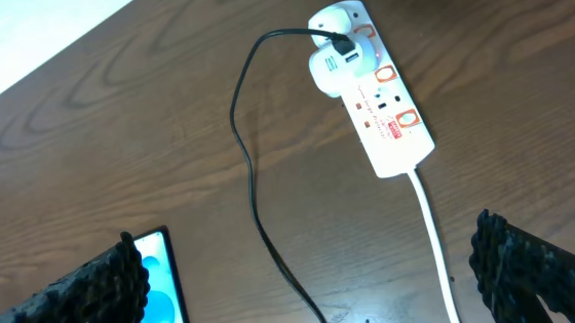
- Should the hand be moved left or right to match up with the white adapter at (355, 75)?
- Right.
- Tell me how the hand must move, in its own frame, to be at the phone at (166, 307).
- 173 millimetres to the left, then 315 millimetres down, then 232 millimetres forward.
- Along the approach direction, how far is the white adapter at (355, 75) past the fingertips?
- 258 millimetres.
